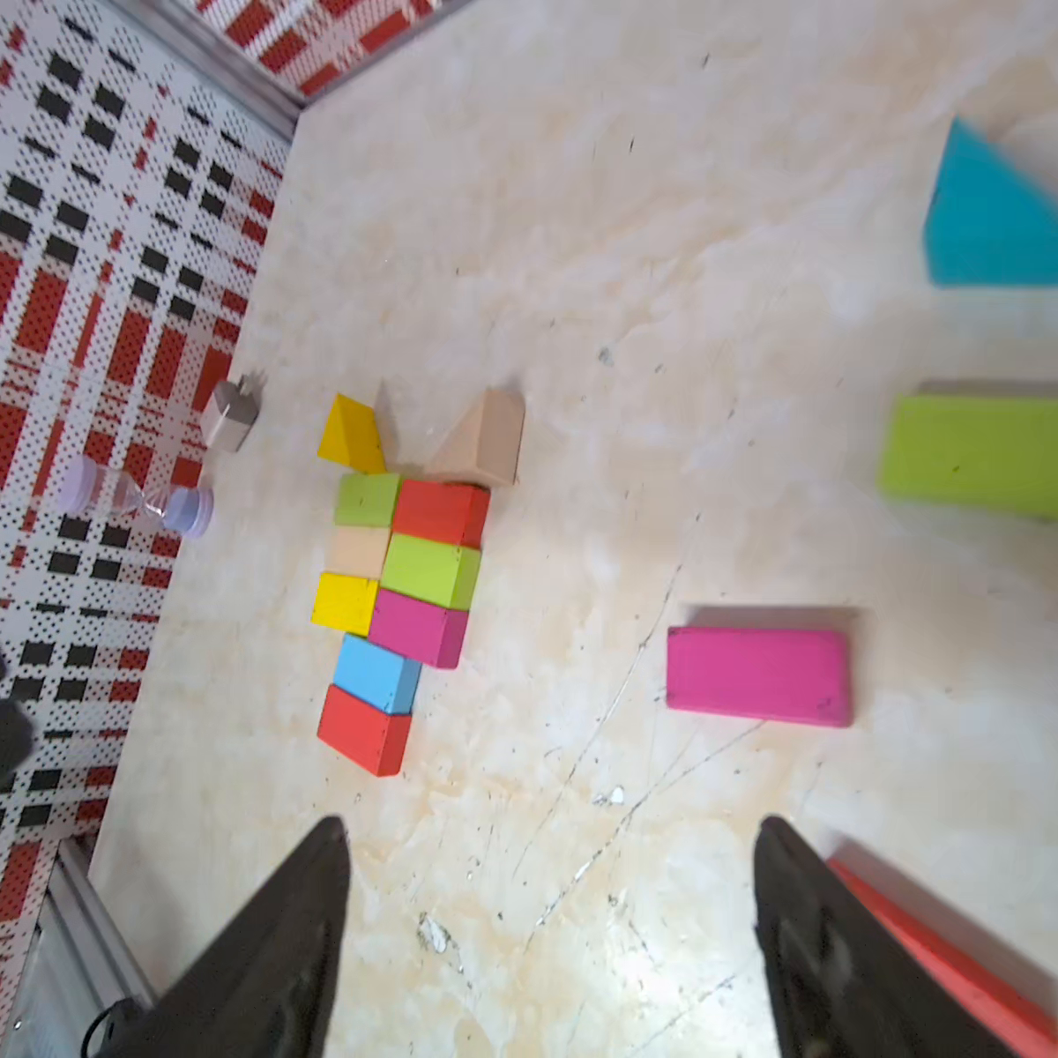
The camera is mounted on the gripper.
**I need to know which is nearer the camera, the lime brick at pixel column 1014, row 457 or the loose magenta brick at pixel column 757, row 675.**
the lime brick

**Length of the straight line joining the lime brick at pixel column 1014, row 457 and the teal wedge at pixel column 994, row 220 in inches?**
2.6 inches

**Measure the straight-line distance from the loose red brick at pixel column 955, row 953 to the loose magenta brick at pixel column 757, row 675. Answer in inches.**
3.3 inches

**How long is the loose magenta brick at pixel column 757, row 675 in actual size in inches?**
2.4 inches

